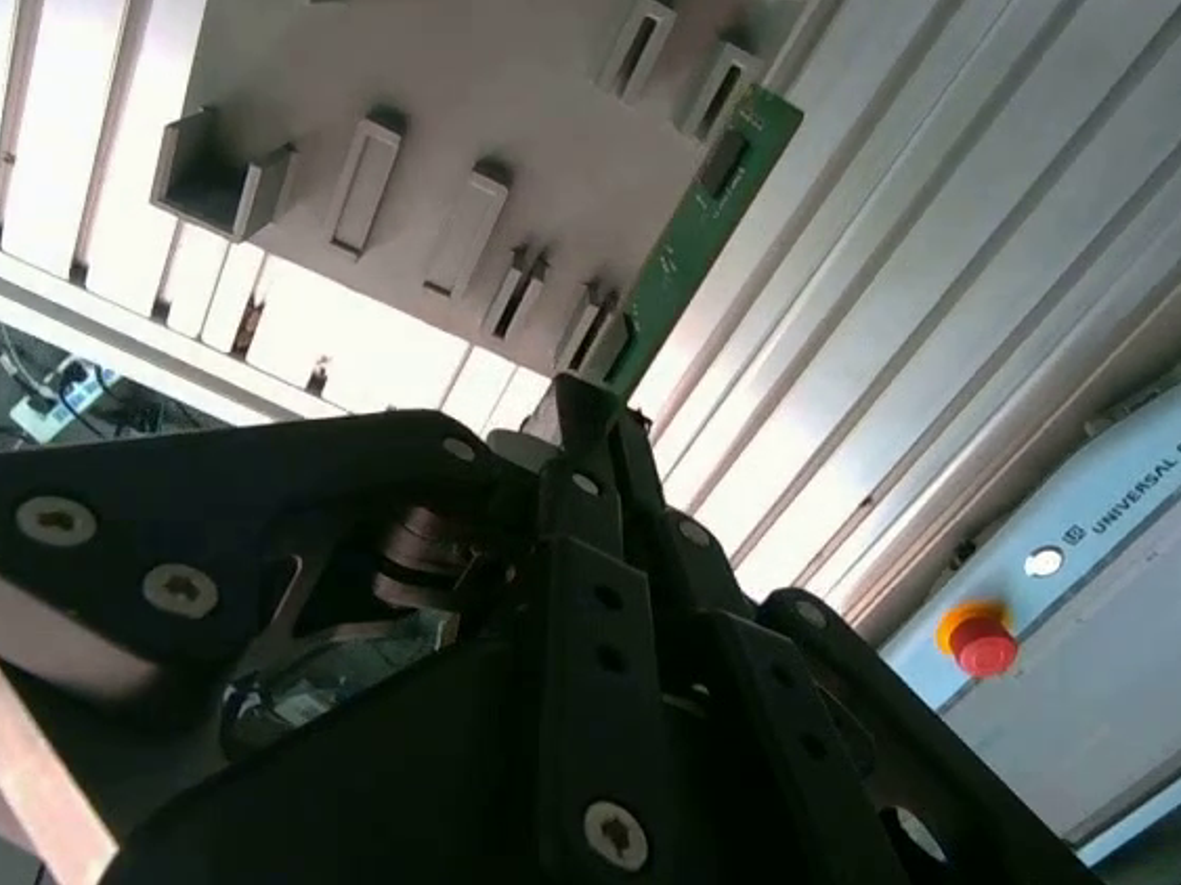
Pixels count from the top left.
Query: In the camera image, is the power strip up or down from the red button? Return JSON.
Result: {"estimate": "up"}
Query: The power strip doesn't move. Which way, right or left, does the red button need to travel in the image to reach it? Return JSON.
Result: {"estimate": "left"}
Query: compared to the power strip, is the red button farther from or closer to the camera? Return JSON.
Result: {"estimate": "closer"}
